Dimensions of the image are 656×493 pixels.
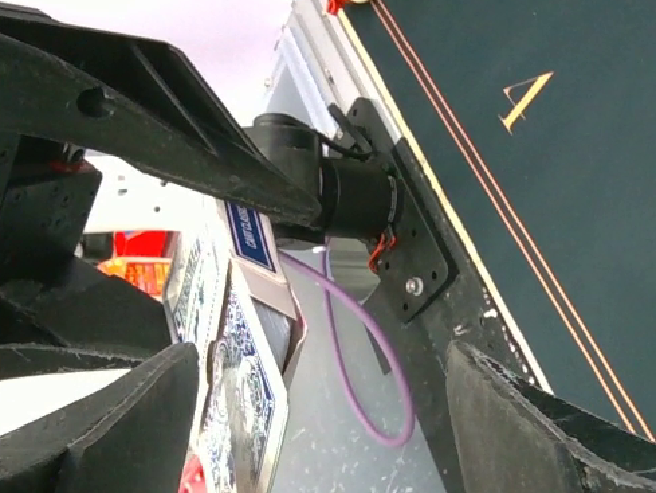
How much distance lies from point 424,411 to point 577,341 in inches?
5.54

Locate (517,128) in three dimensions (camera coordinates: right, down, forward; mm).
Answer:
(121, -75, 378)

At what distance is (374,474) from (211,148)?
37.9 centimetres

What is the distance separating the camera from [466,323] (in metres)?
0.404

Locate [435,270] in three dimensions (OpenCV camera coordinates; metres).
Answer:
(0.078, 0.018, 0.425)

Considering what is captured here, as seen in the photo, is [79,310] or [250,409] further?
[79,310]

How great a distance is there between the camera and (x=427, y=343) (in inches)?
17.12

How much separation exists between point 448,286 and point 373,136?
15.6 centimetres

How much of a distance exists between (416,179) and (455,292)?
98 millimetres

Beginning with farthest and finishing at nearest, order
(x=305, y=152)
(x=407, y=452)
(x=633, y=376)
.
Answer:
(x=407, y=452), (x=305, y=152), (x=633, y=376)

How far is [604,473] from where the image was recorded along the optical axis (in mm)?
67

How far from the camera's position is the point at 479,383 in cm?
11.6

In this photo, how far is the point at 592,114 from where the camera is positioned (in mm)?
331

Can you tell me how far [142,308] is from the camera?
21.8 centimetres

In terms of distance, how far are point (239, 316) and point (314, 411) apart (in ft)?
1.481

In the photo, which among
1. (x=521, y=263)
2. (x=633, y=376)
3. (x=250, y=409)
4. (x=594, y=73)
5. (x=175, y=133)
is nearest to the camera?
(x=250, y=409)

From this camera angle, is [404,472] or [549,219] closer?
[549,219]

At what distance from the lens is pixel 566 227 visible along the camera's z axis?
34.1cm

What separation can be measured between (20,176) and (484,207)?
0.295 m

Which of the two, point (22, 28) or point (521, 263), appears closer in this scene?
point (22, 28)

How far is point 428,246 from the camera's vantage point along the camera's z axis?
0.432 m

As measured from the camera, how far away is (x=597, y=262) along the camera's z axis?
32.2 centimetres

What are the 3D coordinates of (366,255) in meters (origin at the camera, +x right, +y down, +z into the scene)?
(0.034, 0.009, 0.508)
